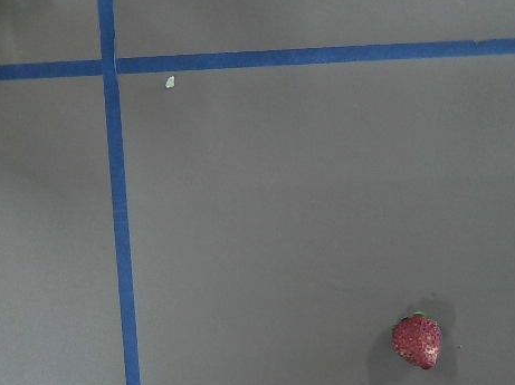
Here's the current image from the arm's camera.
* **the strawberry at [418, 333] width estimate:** 31 millimetres
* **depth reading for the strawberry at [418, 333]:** 324 millimetres
